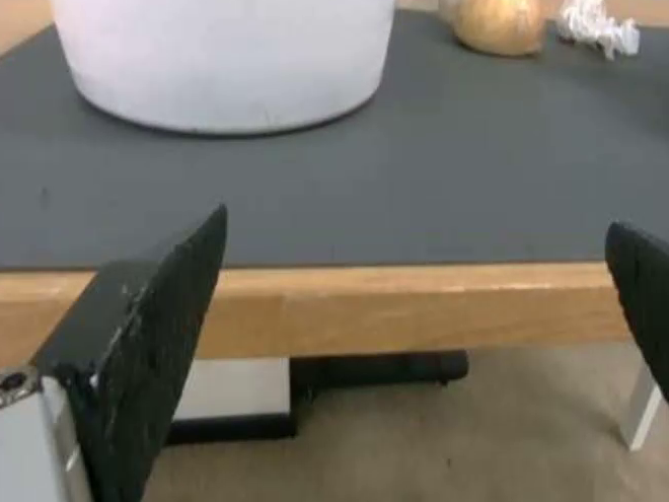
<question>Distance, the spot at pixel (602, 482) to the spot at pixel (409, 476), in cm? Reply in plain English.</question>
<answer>It's about 43.0 centimeters.</answer>
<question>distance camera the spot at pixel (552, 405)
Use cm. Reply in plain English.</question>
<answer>Roughly 120.0 centimeters.</answer>
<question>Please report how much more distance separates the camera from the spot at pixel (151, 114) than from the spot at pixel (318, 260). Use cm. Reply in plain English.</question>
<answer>About 6.8 centimeters further away.</answer>
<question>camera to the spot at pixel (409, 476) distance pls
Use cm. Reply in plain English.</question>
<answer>Looks like 105.6 centimeters.</answer>
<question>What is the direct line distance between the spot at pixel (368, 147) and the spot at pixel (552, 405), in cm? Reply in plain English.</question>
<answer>Around 112.3 centimeters.</answer>
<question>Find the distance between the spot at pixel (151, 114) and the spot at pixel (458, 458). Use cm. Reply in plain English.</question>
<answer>I'd say 99.4 centimeters.</answer>
